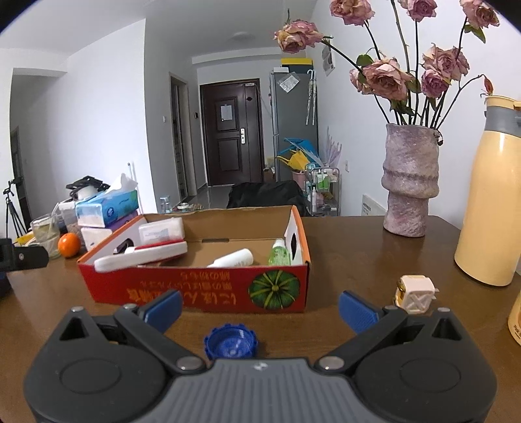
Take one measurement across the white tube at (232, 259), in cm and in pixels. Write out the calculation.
Actual size ≈ 6.5 cm
Opposite edges: (213, 262), (253, 256)
Size in the image = √((253 − 213)² + (262 − 256)²) = 40 px
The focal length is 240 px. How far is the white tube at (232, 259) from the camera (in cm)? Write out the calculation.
Depth = focal length × actual size / size in the image = 240 × 6.5 / 40 = 39.0 cm
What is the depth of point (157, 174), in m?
2.737
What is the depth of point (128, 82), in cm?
209.9
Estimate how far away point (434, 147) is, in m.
0.373
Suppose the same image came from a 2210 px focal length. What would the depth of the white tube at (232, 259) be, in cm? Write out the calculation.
Depth = focal length × actual size / size in the image = 2210 × 6.5 / 40 = 359.1 cm
